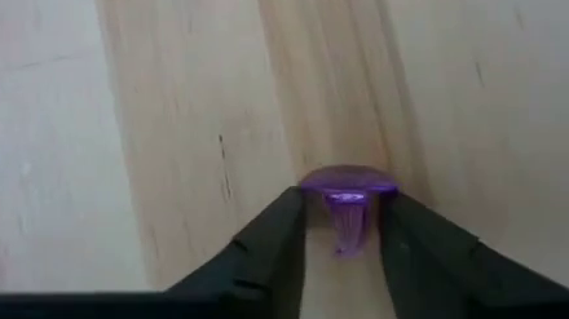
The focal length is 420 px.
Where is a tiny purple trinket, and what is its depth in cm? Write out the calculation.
Pixel: (348, 185)
Edges: (332, 214), (392, 181)
Span in the image = sqrt((392 - 332)^2 + (214 - 181)^2) = 68 px
Actual span: about 1.6 cm
Distance = focal length * actual span / span in the image = 420 * 1.6 / 68 = 9.9 cm
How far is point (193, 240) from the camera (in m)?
0.10
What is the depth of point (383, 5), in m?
0.10
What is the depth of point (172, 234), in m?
0.10
